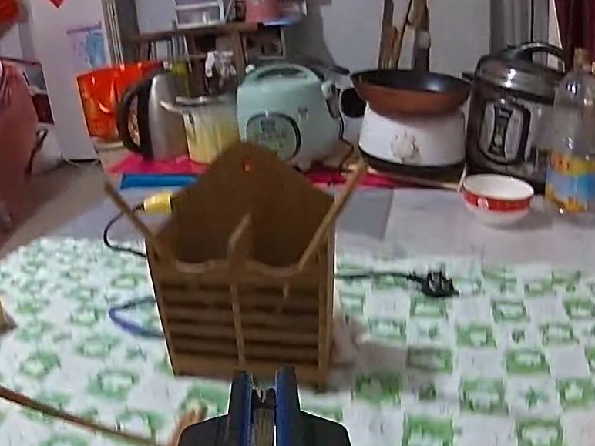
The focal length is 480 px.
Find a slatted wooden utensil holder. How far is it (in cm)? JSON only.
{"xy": [240, 258], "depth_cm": 36.3}
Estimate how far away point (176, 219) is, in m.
0.411
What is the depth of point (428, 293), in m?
0.513
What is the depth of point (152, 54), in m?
2.289
